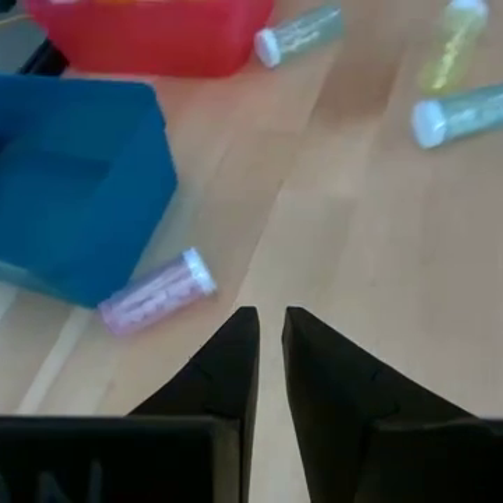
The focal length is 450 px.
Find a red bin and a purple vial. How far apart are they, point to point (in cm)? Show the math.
Red bin: at (143, 38), depth ≈ 34.2 cm
Purple vial: at (157, 292), depth ≈ 24.1 cm
Difference in the image plane ≈ 18.7 cm
Depth difference = 34.2 - 24.1 = 10.1 cm
Distance = √(difference in the image plane² + depth difference²) = √(18.7² + 10.1²) = 21.3 cm
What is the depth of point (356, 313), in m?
0.230
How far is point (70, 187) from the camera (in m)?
0.327
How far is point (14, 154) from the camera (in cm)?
35.8
